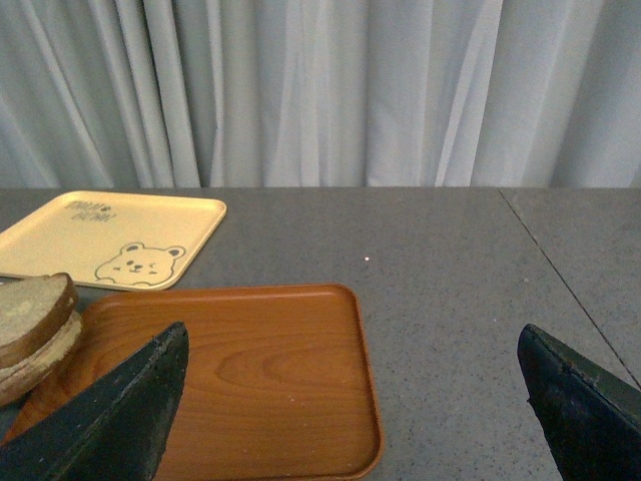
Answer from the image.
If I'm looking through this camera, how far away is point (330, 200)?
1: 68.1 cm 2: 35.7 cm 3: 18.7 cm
1: 68.1 cm
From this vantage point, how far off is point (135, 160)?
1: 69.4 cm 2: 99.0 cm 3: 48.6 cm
1: 69.4 cm
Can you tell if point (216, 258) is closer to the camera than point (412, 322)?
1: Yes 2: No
2: No
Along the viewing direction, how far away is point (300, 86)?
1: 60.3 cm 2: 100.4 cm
1: 60.3 cm
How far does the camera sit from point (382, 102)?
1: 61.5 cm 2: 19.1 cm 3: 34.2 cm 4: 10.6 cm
1: 61.5 cm
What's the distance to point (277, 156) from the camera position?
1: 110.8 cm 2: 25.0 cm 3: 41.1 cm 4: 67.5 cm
4: 67.5 cm
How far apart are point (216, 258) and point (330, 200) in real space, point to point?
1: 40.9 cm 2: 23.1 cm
2: 23.1 cm
